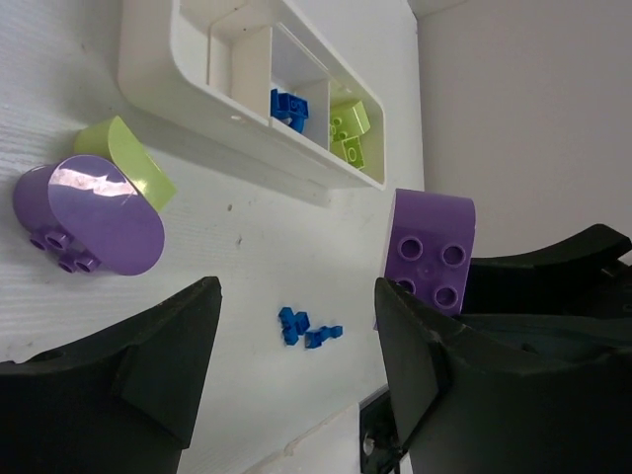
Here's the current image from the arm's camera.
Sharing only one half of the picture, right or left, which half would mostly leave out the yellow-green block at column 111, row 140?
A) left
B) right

B) right

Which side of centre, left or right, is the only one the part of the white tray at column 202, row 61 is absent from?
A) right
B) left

A) right

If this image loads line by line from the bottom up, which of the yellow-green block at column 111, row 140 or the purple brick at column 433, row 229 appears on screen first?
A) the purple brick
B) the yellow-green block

A) the purple brick

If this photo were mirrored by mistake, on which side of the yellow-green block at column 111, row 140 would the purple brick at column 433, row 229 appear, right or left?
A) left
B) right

A) left

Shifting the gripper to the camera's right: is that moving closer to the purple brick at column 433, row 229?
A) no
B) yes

B) yes

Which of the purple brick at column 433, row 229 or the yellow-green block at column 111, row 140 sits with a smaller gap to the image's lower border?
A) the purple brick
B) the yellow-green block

A) the purple brick

